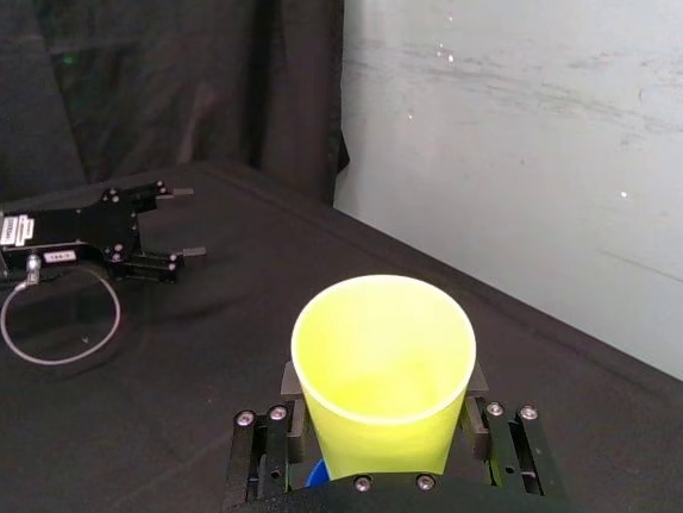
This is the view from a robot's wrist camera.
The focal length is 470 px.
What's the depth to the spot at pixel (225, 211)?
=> 681 mm
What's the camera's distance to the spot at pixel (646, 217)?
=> 598 mm
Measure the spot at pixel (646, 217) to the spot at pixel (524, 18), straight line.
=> 321 mm
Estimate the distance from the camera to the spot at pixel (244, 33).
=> 811 mm
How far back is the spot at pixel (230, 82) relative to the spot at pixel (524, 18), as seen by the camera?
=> 192 mm
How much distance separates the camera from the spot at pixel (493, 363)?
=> 401 mm
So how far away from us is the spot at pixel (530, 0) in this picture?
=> 633 mm
